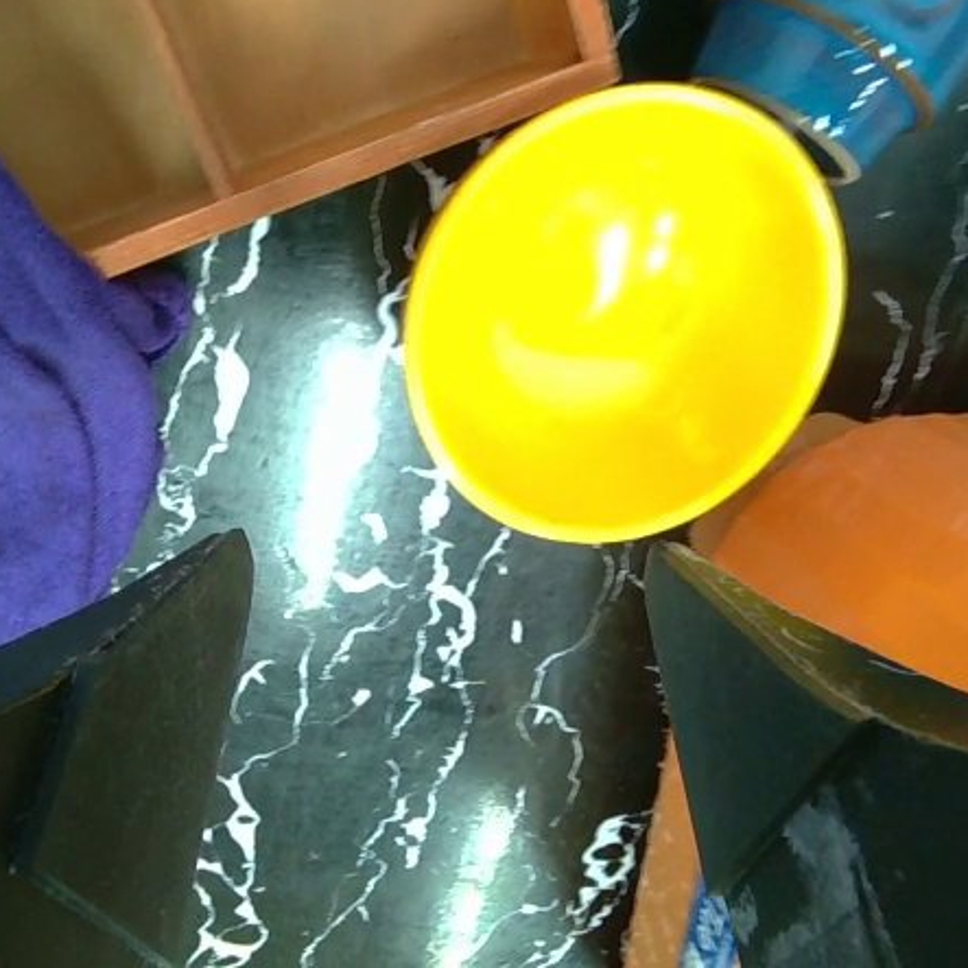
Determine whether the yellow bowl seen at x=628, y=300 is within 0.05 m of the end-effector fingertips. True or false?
false

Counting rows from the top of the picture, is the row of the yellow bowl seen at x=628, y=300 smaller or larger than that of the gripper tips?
smaller

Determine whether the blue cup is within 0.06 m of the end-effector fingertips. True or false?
false

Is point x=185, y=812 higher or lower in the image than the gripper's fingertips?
lower

